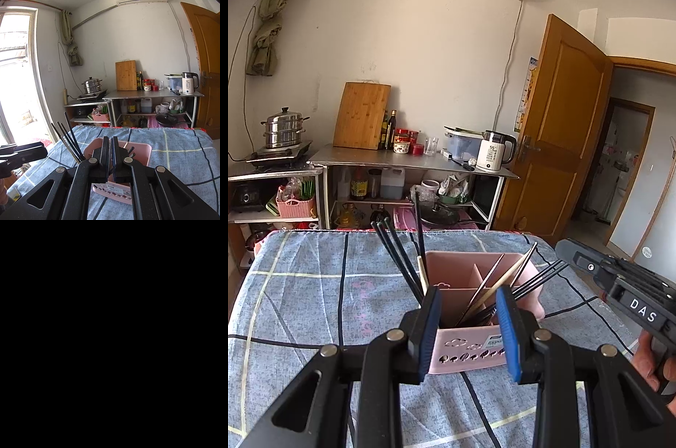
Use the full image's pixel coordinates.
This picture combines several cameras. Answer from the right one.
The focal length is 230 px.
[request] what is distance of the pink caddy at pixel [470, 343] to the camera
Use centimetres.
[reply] approximately 24 cm
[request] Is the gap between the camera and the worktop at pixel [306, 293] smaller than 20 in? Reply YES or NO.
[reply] YES
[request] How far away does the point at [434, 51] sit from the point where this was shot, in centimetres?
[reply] approximately 121 cm
